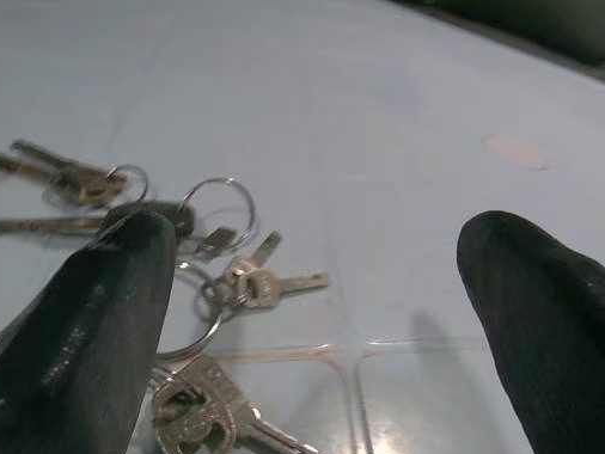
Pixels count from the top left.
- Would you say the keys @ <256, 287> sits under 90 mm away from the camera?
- no
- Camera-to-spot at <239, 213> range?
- approx. 222 mm
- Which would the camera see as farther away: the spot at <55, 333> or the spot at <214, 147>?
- the spot at <214, 147>
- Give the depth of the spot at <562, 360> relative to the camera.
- approx. 72 mm
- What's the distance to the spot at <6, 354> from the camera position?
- approx. 57 mm
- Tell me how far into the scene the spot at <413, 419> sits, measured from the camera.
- approx. 161 mm
